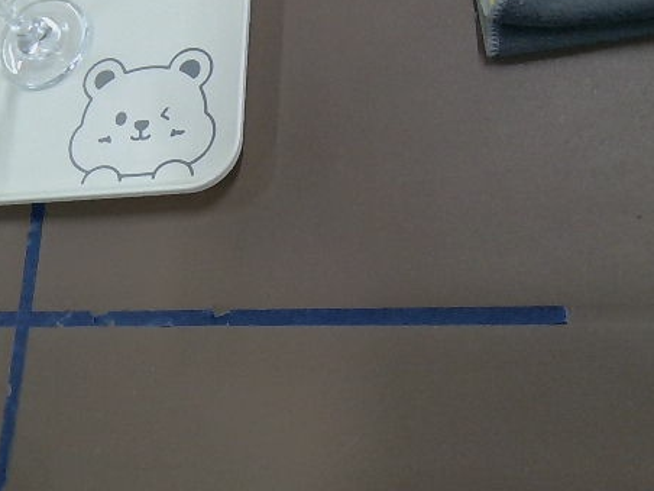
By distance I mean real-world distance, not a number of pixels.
The distance from the point at (596,464) to the point at (489,164) is 17 cm.
The point at (515,122) sits 38 cm from the camera.
Looking at the point at (611,403) and the point at (489,164), what sits nearer the lens is the point at (611,403).
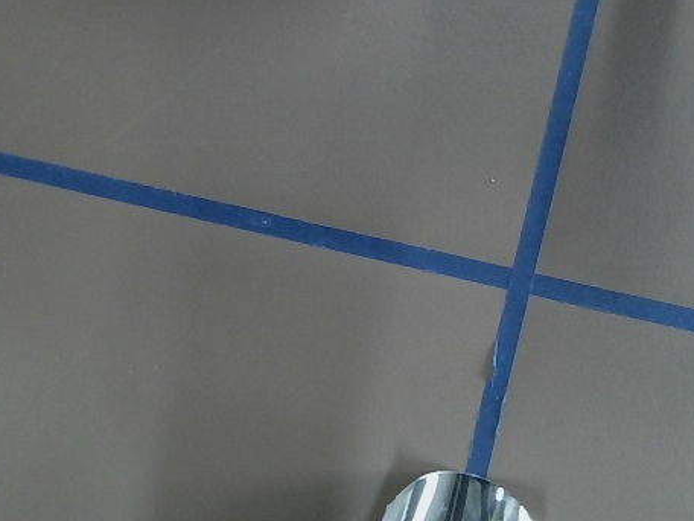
The distance from the point at (303,98) to the point at (404,279) is 9 cm.
The point at (117,259) sits 33 cm from the camera.
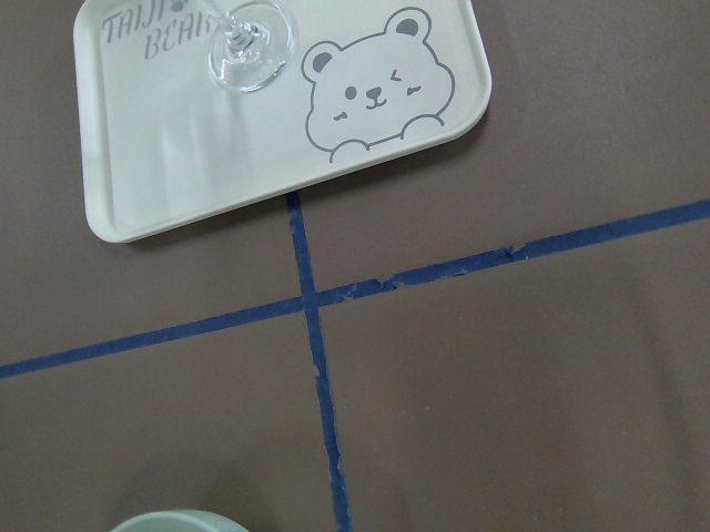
The distance from the point at (340,456) to the point at (658,298) is 20 cm.
The point at (219,444) sits 34 cm from the camera.
